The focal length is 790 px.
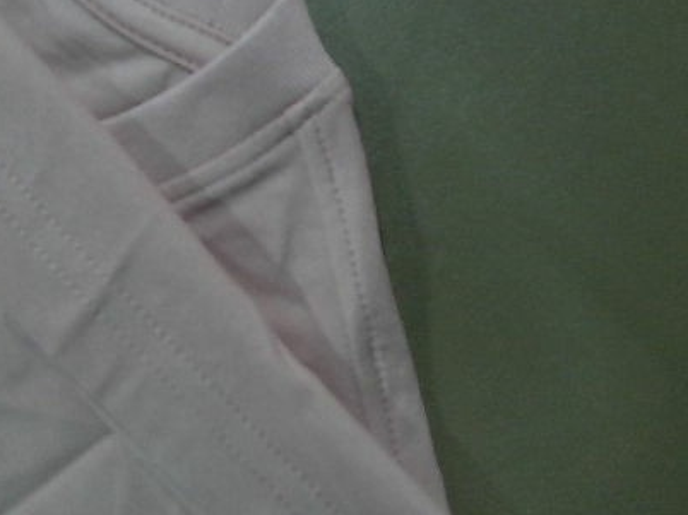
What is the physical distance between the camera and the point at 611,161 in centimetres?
16.1

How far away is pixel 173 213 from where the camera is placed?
152mm

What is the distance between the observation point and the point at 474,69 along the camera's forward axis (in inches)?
6.25

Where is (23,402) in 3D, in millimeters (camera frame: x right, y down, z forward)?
(-63, 29, 152)

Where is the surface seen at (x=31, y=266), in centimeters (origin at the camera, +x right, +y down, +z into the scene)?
(-6.1, 0.2, 15.1)

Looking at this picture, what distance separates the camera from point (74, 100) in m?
0.149

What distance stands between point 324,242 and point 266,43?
4.1cm

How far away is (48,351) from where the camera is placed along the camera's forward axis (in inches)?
6.00

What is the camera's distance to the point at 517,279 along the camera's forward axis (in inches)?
6.32

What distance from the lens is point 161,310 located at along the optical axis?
0.153 metres

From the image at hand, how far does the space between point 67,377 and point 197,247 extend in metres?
0.036

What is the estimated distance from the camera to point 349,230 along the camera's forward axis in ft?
0.513

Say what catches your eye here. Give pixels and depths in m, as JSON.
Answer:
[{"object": "collar", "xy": [247, 60], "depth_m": 0.152}]

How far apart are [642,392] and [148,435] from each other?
98 mm
